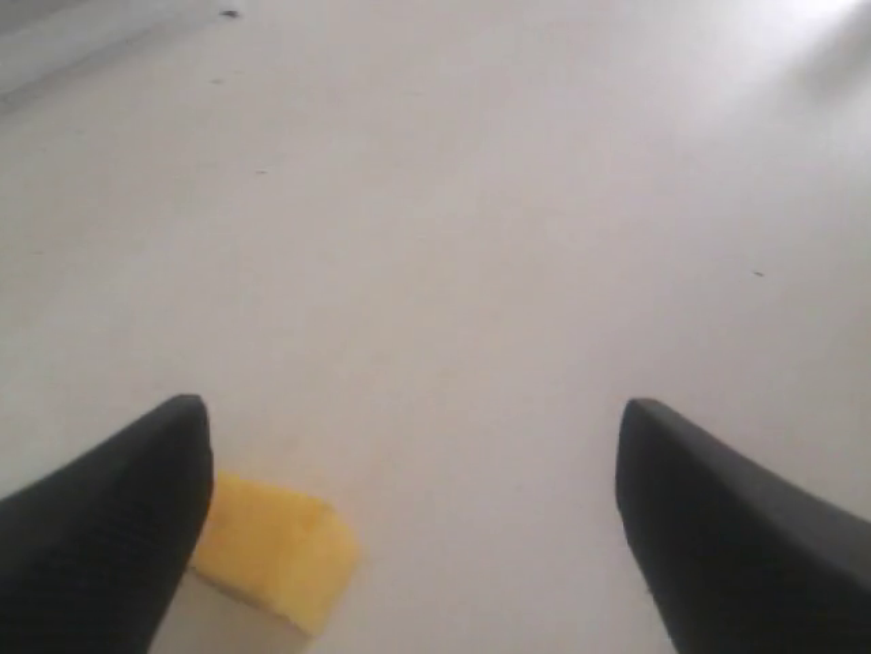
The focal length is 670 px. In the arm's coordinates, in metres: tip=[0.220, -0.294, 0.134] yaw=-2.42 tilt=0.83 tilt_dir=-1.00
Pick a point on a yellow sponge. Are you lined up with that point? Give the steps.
Yellow sponge: pixel (276, 545)
Going straight down, the gripper lands at: (373, 557)
Error right in the picture ≈ -0.034 m
Error up in the picture ≈ 0.001 m
Picture right, in the arm's axes = (cos(yaw), sin(yaw)) = (cos(-2.42), sin(-2.42)) = (-0.751, -0.661)
Picture up, in the arm's axes = (-sin(yaw), cos(yaw)) = (0.661, -0.751)
Move = error right × picture right + error up × picture up = -0.034 × (-0.751, -0.661) + 0.001 × (0.661, -0.751) = (0.026, 0.022) m
Goal = tip + move = (0.220, -0.294) + (0.026, 0.022) = (0.246, -0.272) m
Length of the move = √(0.026² + 0.022²) = 0.034 m
Lined up (within 0.02 m)? 0.034 ≥ 0.02, so no
